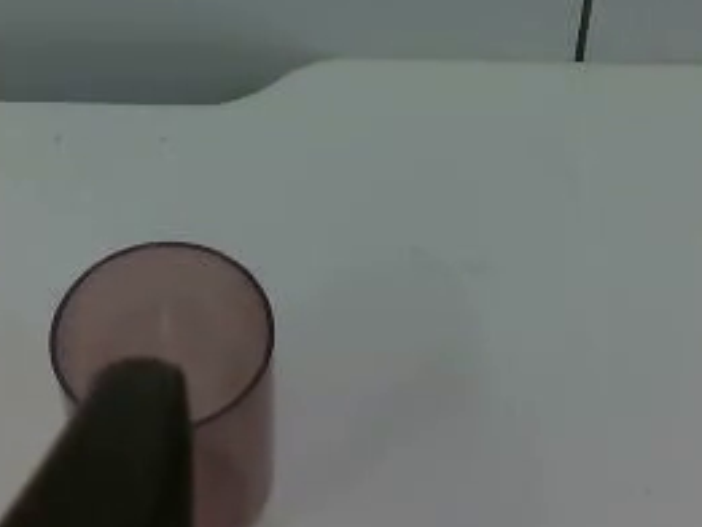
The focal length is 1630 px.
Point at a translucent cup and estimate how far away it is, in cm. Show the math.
Location: (176, 302)
Opposite edges: (94, 267), (271, 466)
Size in the image = sqrt((271 - 94)^2 + (466 - 267)^2) = 266 px
True size ≈ 9.0 cm
Distance = focal length * true size / size in the image = 1630 * 9.0 / 266 = 55.2 cm
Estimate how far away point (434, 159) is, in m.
0.683
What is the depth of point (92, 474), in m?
0.096
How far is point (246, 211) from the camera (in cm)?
66.6
